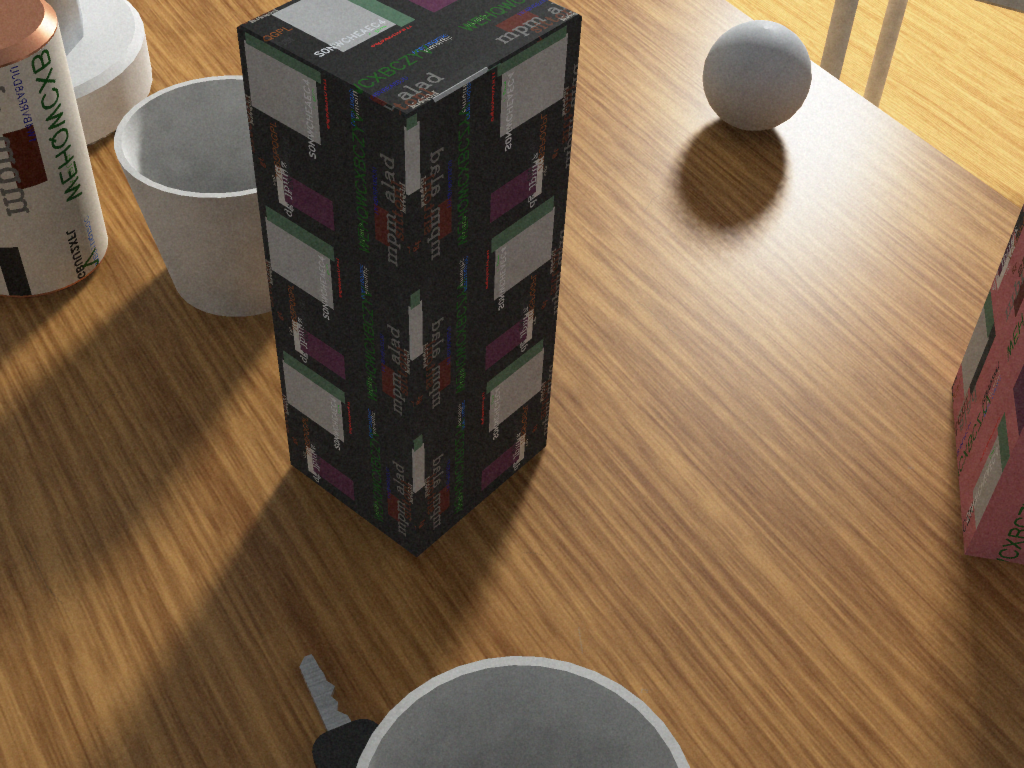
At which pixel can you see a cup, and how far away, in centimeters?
(199,158), 59.3 centimeters

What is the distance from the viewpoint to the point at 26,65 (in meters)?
0.509

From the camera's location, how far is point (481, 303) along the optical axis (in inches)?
16.99

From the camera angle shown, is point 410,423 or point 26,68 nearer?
point 410,423

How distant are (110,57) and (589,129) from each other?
9.84 inches

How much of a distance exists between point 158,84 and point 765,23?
327 mm

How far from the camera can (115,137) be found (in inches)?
21.37

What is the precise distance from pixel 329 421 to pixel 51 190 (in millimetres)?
175

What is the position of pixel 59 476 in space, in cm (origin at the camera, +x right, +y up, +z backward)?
(-17.8, -3.6, -51.0)

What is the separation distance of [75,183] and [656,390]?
26.5cm

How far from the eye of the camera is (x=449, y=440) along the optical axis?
46.2 centimetres

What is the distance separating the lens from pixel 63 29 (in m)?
0.654

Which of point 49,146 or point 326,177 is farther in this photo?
point 49,146

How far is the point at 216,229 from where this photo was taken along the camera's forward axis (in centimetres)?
53.2

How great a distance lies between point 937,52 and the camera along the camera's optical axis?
2.264 meters

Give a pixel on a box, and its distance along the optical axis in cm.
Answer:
[413,241], 38.2 cm

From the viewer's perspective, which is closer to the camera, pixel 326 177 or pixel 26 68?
pixel 326 177

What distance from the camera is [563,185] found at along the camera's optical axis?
17.15 inches

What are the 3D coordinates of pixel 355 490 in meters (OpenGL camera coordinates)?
(-0.059, -0.040, -0.492)
